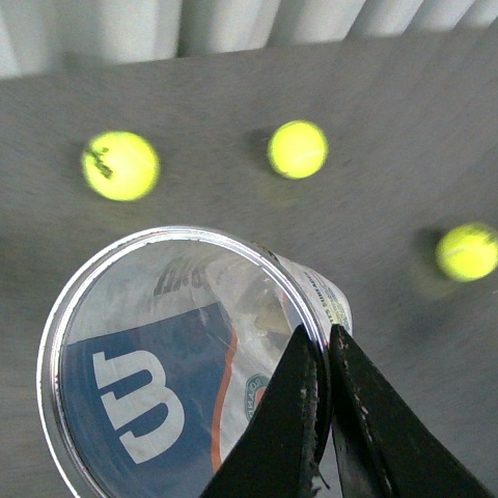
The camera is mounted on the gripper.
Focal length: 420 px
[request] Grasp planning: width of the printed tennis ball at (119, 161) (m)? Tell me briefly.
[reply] In reality, the printed tennis ball at (119, 161) is 0.071 m wide.
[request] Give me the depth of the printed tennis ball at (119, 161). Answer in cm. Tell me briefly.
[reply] The distance from the camera to the printed tennis ball at (119, 161) is 39.0 cm.
